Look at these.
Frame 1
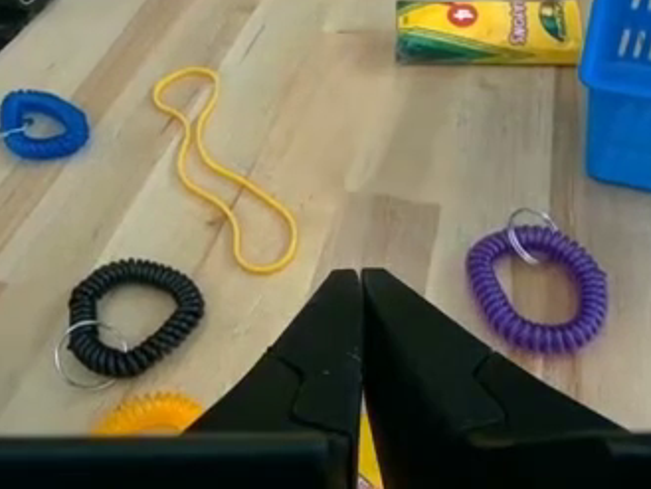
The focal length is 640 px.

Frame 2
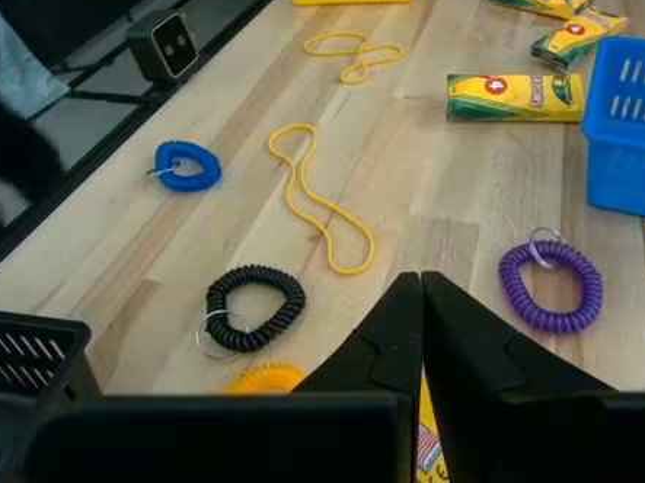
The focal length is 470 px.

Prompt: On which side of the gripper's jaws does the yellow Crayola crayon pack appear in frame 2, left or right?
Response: right

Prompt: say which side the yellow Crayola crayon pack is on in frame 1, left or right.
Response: right

